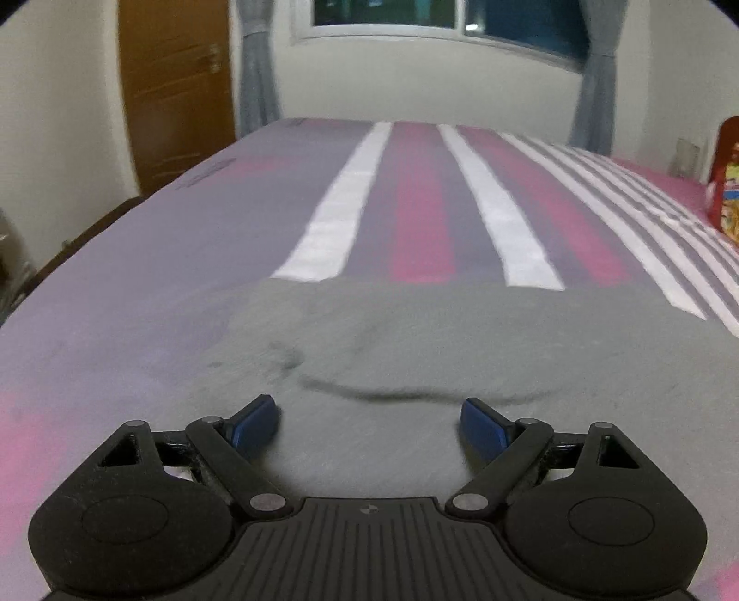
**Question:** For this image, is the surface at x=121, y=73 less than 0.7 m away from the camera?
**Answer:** No.

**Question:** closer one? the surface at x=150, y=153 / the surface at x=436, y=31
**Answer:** surface at x=436, y=31

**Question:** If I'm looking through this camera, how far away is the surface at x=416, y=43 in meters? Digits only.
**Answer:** 1.31

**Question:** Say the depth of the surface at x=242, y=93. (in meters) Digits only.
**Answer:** 1.35

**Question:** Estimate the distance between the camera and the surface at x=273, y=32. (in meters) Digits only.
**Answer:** 1.26

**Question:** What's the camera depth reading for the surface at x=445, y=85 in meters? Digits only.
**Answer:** 1.42

